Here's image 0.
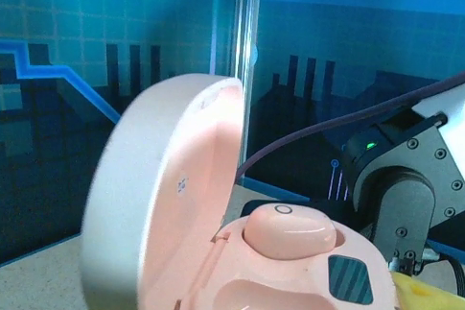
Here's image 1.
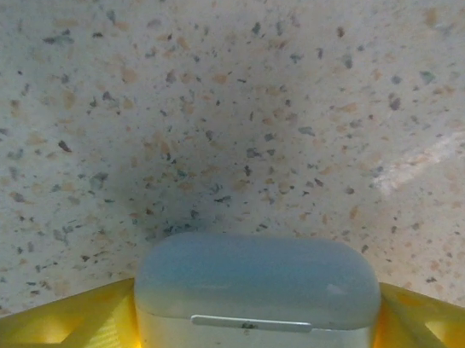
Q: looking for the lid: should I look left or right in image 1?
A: right
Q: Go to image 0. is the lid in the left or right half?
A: left
